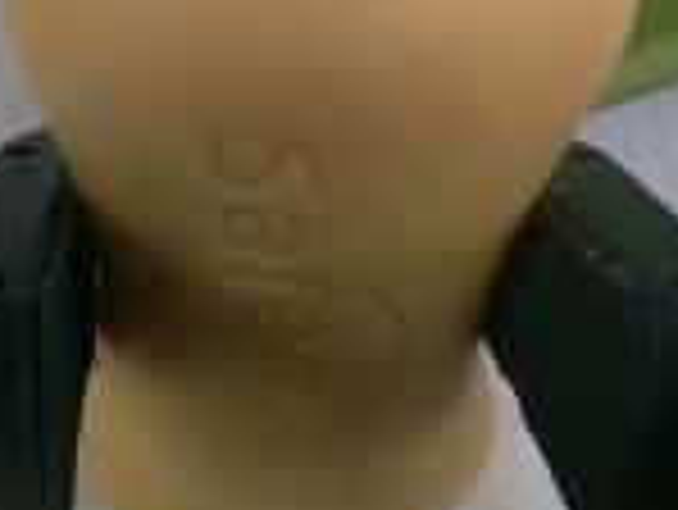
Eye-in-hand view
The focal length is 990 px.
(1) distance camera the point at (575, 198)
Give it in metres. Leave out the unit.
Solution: 0.087
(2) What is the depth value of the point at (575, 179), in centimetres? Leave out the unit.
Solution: 9.0
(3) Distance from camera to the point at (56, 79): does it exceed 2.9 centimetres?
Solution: Yep.
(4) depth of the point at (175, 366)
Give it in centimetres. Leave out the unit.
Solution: 9.0
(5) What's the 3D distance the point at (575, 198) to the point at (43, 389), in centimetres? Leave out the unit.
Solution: 4.6
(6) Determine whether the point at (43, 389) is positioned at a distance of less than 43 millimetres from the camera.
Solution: Nope.
